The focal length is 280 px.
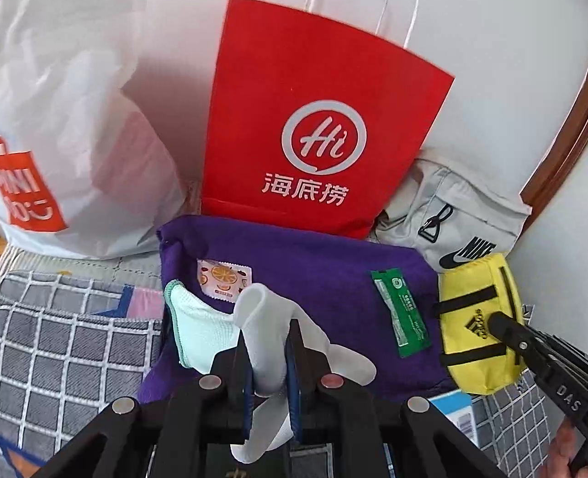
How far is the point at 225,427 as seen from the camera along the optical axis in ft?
0.19

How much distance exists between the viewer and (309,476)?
0.19 meters

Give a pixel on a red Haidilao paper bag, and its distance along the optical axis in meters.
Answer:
[319, 122], 0.250 meters

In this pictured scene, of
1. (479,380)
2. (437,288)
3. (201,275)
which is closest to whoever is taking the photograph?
(479,380)

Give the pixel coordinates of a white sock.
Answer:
(268, 327)

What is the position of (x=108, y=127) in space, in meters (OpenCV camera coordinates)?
(-0.130, -0.083, 0.158)

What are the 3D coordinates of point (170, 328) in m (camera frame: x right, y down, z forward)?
(-0.107, 0.078, 0.219)

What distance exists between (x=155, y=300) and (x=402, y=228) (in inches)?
13.48

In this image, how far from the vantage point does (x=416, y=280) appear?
0.37m

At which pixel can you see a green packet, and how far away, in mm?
(403, 314), 345 mm

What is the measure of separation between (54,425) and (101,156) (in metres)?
0.24

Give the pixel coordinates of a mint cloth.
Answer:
(200, 327)

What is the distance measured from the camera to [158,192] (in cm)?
25.7

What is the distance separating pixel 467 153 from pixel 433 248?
221mm

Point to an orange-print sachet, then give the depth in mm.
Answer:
(223,279), 285 mm

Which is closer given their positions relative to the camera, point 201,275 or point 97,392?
point 97,392

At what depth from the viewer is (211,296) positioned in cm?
26.1

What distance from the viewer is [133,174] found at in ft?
0.69

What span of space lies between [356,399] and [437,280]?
0.35 meters

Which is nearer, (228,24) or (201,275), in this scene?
(228,24)

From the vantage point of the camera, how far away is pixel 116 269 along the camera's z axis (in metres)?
0.26

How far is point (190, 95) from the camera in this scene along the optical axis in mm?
305

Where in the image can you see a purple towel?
(319, 268)
